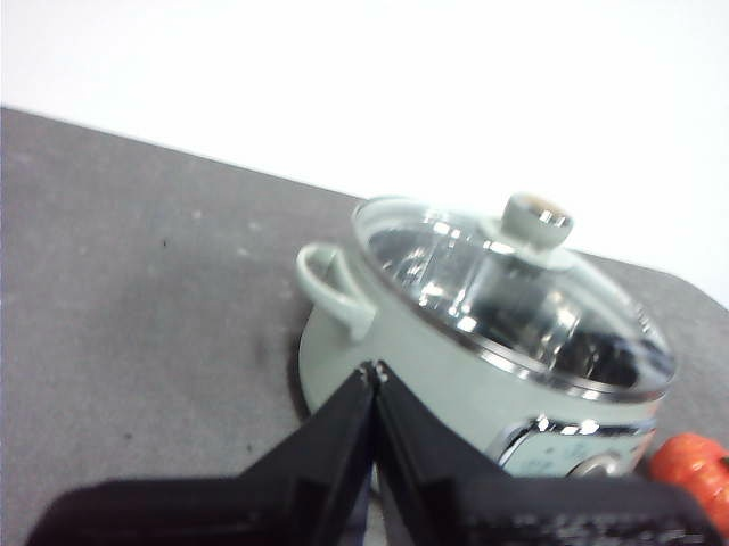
alignment move for the pumpkin at (x=695, y=466)?
258 mm to the right, then 218 mm down.
Robot, how far are your fingertips from the pot at (x=433, y=364)?
151 mm.
How much reach is still needed along the approach axis to get level with the pumpkin at (x=695, y=466)?
219 mm.
